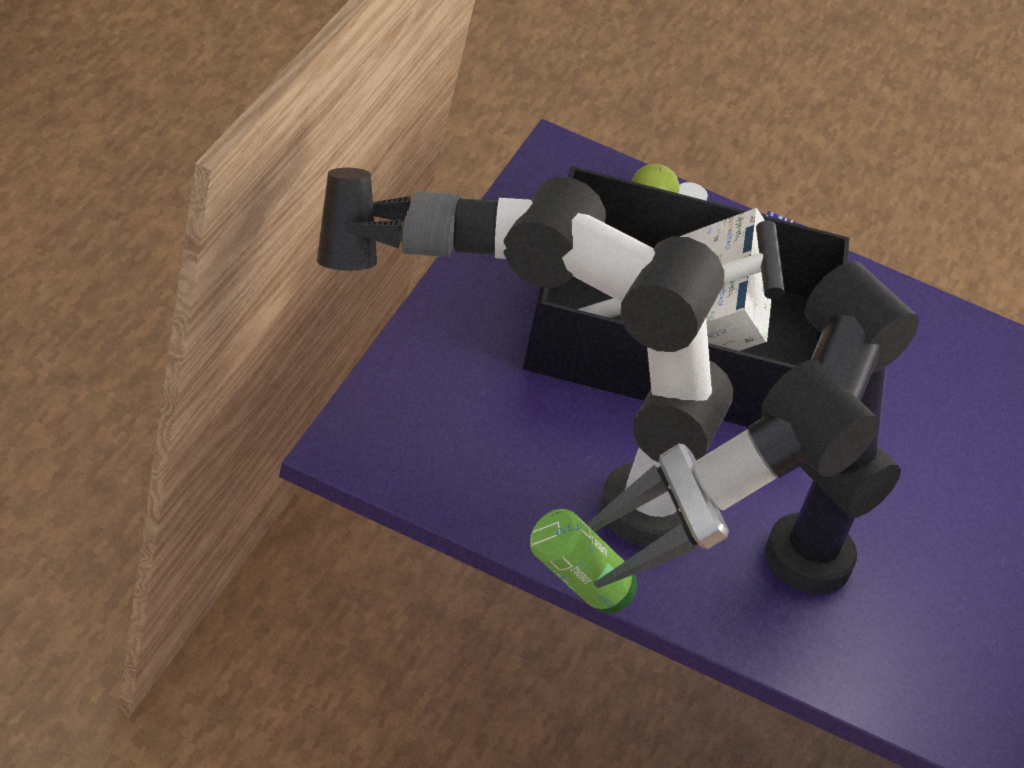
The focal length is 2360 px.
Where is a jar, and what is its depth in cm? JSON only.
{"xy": [581, 560], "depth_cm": 253.2}
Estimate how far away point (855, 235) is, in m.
4.494
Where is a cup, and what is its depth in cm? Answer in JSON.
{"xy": [337, 218], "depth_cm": 284.1}
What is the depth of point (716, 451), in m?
2.538
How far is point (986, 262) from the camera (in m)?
4.517
